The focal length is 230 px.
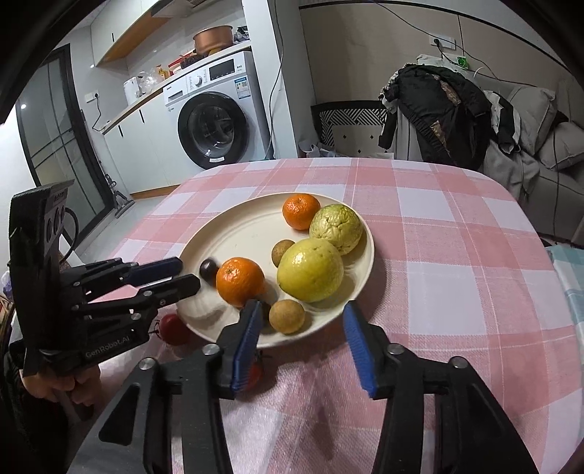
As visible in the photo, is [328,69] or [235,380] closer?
[235,380]

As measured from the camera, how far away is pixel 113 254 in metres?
0.307

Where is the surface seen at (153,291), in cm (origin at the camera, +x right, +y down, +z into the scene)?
(-10.9, 2.9, 13.6)

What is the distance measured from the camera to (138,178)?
157.2cm

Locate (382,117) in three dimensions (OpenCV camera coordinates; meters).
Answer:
(0.527, -0.893, 1.213)

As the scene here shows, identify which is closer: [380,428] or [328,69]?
[380,428]

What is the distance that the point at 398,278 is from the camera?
186 millimetres

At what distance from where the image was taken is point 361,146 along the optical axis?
141.0cm

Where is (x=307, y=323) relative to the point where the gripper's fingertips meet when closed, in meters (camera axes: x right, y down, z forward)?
(0.003, 0.017, 0.033)

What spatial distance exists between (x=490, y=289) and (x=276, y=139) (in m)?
1.120

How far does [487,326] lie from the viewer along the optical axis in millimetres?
131

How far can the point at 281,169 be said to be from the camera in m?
0.403

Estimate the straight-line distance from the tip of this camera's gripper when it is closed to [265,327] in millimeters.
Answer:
52

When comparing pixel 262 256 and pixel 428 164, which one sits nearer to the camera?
pixel 262 256

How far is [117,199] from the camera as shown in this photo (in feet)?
5.325

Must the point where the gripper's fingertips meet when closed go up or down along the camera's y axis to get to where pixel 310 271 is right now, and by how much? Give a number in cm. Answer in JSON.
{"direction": "up", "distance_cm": 2.4}

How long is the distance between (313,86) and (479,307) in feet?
5.140

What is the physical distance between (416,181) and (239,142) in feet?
3.166

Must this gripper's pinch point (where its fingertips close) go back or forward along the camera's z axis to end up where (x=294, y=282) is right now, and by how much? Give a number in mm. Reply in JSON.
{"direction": "forward", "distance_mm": 24}

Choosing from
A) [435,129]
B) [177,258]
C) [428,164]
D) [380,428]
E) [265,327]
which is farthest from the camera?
[435,129]

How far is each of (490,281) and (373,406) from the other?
0.526 feet

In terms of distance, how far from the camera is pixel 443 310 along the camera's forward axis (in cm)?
15.4

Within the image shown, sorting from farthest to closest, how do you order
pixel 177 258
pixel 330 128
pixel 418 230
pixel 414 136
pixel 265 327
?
pixel 330 128 > pixel 414 136 > pixel 418 230 > pixel 177 258 > pixel 265 327

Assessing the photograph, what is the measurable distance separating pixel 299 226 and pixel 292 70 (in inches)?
43.55

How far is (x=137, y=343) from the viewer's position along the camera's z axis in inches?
4.00

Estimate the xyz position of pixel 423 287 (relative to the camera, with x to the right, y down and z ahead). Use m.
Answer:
(0.106, 0.031, 0.174)

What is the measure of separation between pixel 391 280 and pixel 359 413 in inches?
4.53
